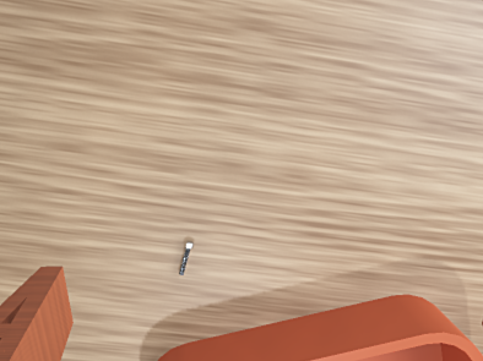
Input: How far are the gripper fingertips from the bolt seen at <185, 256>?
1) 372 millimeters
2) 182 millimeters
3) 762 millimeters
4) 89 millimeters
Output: 2) 182 millimeters
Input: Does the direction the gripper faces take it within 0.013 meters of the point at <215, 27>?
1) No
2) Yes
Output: 1) No
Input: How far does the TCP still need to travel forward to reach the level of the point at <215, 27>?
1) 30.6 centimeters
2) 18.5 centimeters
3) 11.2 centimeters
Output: 2) 18.5 centimeters
